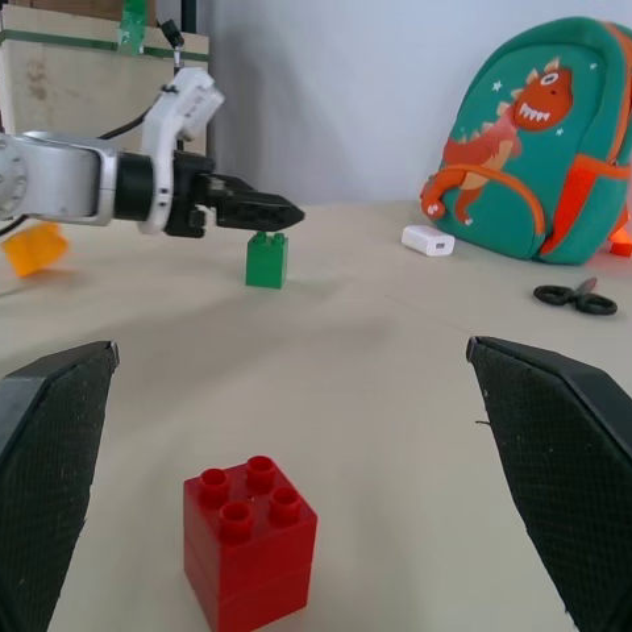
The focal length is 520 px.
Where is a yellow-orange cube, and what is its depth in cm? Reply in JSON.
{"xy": [33, 248], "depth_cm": 42.2}
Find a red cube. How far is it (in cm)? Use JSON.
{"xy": [249, 539], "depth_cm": 14.5}
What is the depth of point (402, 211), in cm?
81.3
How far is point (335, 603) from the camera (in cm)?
16.7
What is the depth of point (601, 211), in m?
0.544
